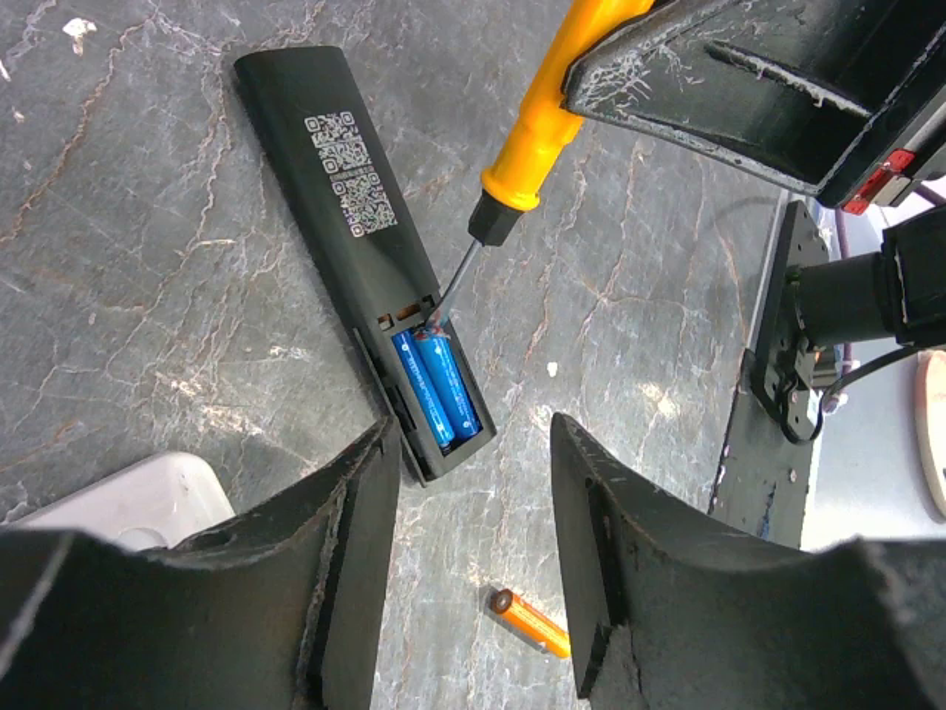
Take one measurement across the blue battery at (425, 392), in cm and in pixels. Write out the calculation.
Physical size ~ 4.4 cm
Opposite edges: (399, 332), (449, 446)
Size in the image = sqrt((449 - 399)**2 + (446 - 332)**2) = 124 px
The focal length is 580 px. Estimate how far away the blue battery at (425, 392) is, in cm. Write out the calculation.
Depth = focal length * physical size / size in the image = 580 * 4.4 / 124 = 20.6 cm
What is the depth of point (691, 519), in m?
0.08
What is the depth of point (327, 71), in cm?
19.0
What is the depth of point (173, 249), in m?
0.17
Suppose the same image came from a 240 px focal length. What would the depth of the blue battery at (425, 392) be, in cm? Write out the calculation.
Depth = focal length * physical size / size in the image = 240 * 4.4 / 124 = 8.5 cm
